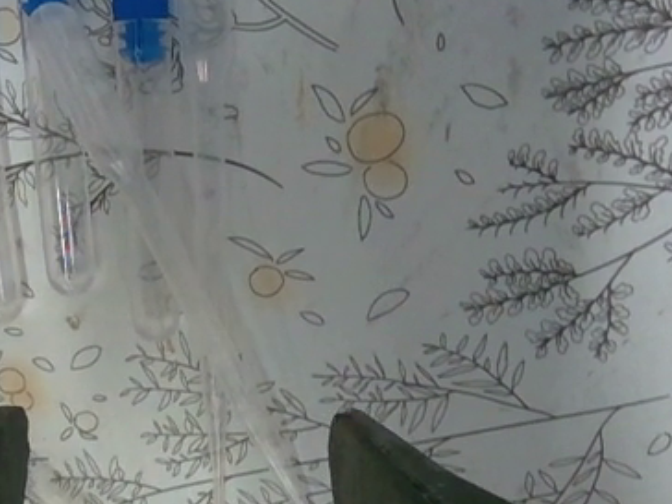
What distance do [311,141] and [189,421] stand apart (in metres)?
0.079

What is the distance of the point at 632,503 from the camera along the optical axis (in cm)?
20.2

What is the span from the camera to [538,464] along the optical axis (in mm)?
202

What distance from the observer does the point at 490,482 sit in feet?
0.668

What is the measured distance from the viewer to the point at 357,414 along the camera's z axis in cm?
14.4

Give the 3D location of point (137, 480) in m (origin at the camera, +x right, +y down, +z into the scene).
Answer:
(-0.055, 0.063, 0.212)

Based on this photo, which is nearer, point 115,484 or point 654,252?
point 654,252

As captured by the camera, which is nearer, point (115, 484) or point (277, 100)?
point (277, 100)

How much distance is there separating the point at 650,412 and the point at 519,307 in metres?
0.039

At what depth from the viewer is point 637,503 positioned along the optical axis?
202 millimetres

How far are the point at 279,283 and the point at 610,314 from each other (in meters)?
0.075

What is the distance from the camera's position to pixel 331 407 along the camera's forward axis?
20.3cm

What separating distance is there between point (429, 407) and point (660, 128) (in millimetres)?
79

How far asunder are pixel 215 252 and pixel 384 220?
0.042 m

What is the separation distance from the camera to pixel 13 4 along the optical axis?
0.189m

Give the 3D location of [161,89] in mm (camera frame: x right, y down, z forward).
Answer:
(-42, -39, 191)

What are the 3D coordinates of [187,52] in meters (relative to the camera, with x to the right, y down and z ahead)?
(-0.035, -0.046, 0.188)

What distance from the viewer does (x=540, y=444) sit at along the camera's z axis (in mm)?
201

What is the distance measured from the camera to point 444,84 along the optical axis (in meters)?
0.186

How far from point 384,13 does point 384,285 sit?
0.061 m
